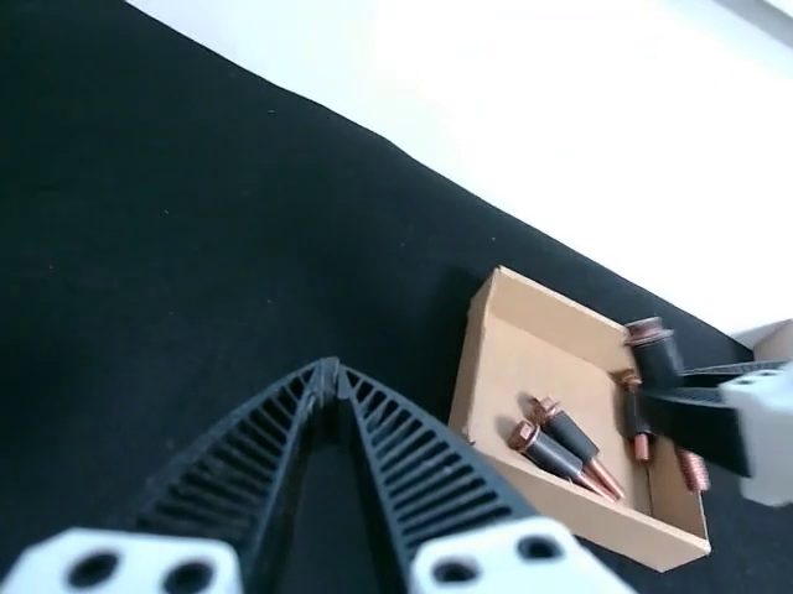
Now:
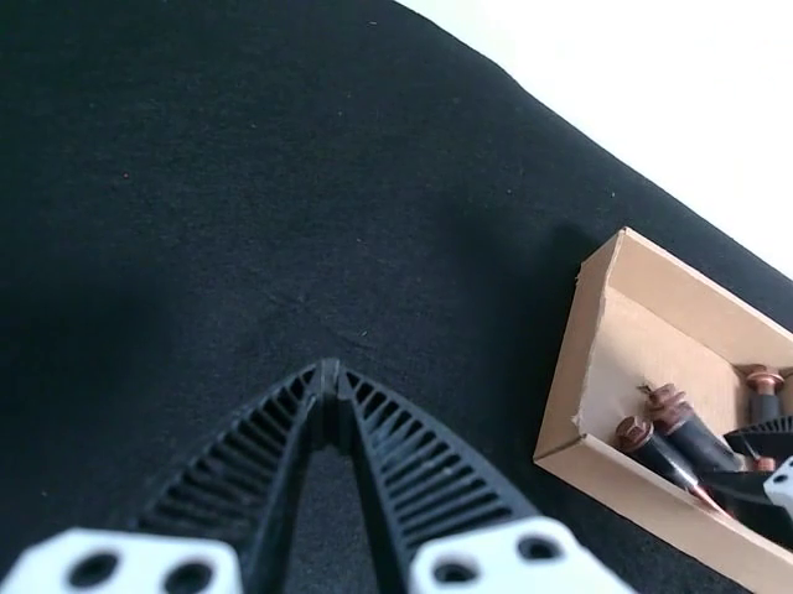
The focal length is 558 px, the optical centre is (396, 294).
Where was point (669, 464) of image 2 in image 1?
[555, 460]
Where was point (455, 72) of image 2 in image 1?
[346, 148]
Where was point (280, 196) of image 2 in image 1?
[195, 271]
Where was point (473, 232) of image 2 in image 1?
[372, 283]
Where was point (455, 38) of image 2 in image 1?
[344, 119]
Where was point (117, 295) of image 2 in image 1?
[50, 374]
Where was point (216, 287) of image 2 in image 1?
[141, 357]
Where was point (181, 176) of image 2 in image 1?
[102, 263]
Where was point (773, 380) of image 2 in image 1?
[641, 381]
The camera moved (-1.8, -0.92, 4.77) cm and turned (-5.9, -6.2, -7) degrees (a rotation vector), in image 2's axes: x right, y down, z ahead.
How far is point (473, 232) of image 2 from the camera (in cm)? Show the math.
Match in image 1: (372, 283)
Lens distortion: small
Without the rotation = (372, 283) rotated by (5.9, 6.2, 7) degrees = (437, 226)
Disparity in x = 437 − 473 = -36 px
Pixels from centre = 437 − 396 = 41 px
Depth = (focal length × move right − pixels from centre × move ahead) ÷ disparity = (558 × (-1.8) − 41 × 4.77) ÷ (-36) = (-1004.4 − 195.57) ÷ (-36) = -1199.97 ÷ (-36) = 33.3 cm
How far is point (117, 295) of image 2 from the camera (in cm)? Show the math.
Match in image 1: (50, 374)
Lens distortion: small
Without the rotation = (50, 374) rotated by (5.9, 6.2, 7) degrees = (127, 277)
Disparity in y = 277 − 295 = -18 px
Pixels from centre = 277 − 294 = -17 px
Depth = (focal length × move down − pixels from centre × move ahead) ÷ disparity = (558 × (-0.92) − (-17) × 4.77) ÷ (-18) = (-513.36 − (-81.09)) ÷ (-18) = -432.27 ÷ (-18) = 24.0 cm
